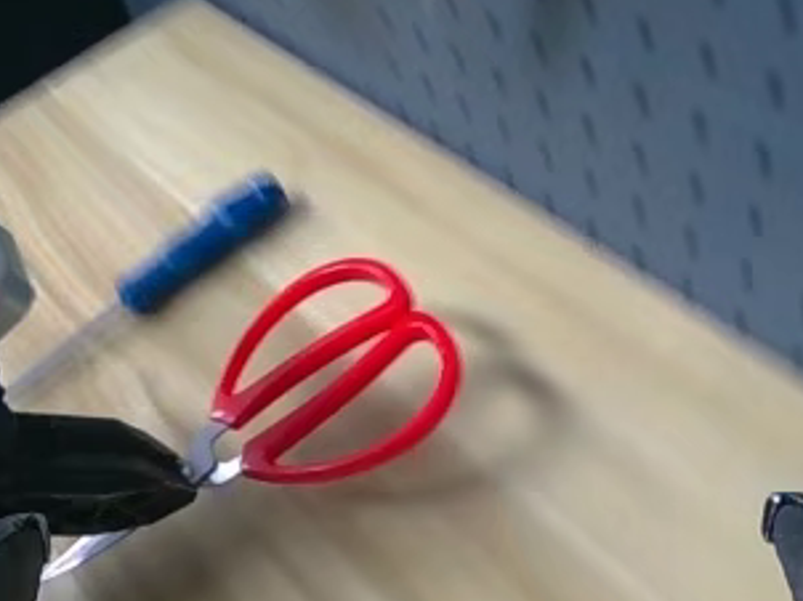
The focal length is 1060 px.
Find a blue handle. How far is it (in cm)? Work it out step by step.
Location: (253, 208)
Endpoints: (122, 304), (280, 186)
Span in pixels = √((280 − 122)² + (304 − 186)²) = 197 px
Actual span ≈ 8.6 cm
Depth = focal length × actual span ÷ span in pixels = 1060 × 8.6 ÷ 197 = 46.3 cm
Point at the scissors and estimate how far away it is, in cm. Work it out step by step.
Location: (394, 323)
Endpoints: (216, 485), (415, 309)
Span in pixels = √((415 − 216)² + (485 − 309)²) = 266 px
Actual span ≈ 9.3 cm
Depth = focal length × actual span ÷ span in pixels = 1060 × 9.3 ÷ 266 = 37.1 cm
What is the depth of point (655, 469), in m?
0.35
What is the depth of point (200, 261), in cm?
45.2
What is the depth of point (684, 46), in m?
0.30
